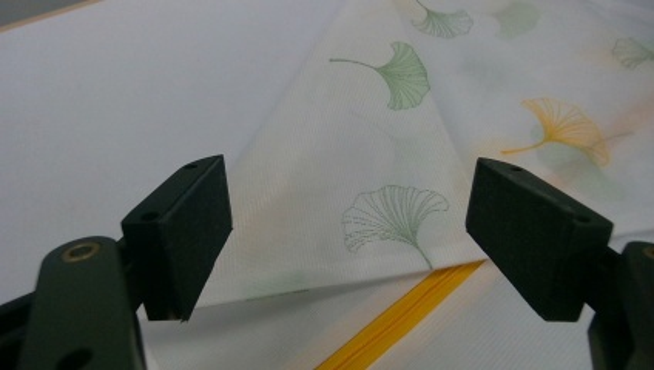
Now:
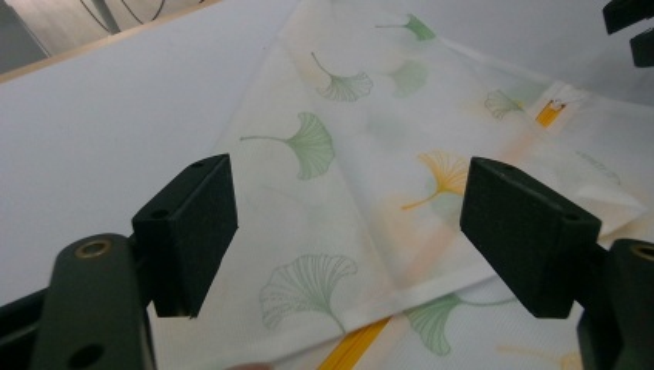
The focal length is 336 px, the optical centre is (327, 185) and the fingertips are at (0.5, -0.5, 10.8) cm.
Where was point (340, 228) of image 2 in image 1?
[431, 163]
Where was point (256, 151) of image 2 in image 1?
[345, 75]
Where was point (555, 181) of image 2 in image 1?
out of view
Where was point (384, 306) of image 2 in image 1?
[477, 248]
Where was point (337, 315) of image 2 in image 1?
[423, 249]
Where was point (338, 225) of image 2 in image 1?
[430, 160]
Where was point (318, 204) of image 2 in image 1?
[408, 136]
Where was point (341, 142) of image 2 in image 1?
[436, 77]
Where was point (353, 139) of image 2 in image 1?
[450, 77]
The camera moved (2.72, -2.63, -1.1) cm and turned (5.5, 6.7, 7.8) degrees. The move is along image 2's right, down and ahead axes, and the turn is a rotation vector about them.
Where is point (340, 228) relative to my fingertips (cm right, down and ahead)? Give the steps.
Same point in image 1: (431, 163)
Lens distortion: small
With the camera's turn undone = (431, 163) rotated by (-5.5, -6.7, -7.8) degrees = (387, 185)
Disparity in x = 387 − 340 = 47 px
Pixels from centre = 387 − 327 = 60 px
Depth = (focal length × move right − pixels from centre × move ahead) / disparity = (336 × 2.72 − 60 × (-1.1)) / 47 = (913.92 − (-66)) / 47 = 979.92 / 47 = 20.8 cm
Right of the camera = (x − centre x) × depth / focal length = (340 − 327) × 20.8 / 336 = 0.8 cm
Down from the camera = (y − centre y) × depth / focal length = (228 − 185) × 20.8 / 336 = 2.7 cm
From the fingertips = (right, down, depth) − fingertips = (0.8, 2.7, 20.8) − (0.5, -0.5, 10.8) = (0.3, 3.2, 10.0) cm
If I closed now, would that point be between the fingertips? no
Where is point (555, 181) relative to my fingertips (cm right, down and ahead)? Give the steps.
Same point in image 1: out of view, so can't triangulate
Depth ≈ 22.3 cm
Right of the camera ≈ 15.3 cm
Down from the camera ≈ -0.2 cm
From the fingertips = (right, down, depth) − fingertips = (15.3, -0.2, 22.3) − (0.5, -0.5, 10.8) = (14.8, 0.3, 11.5) cm
If I closed now, would that point be between the fingertips? no
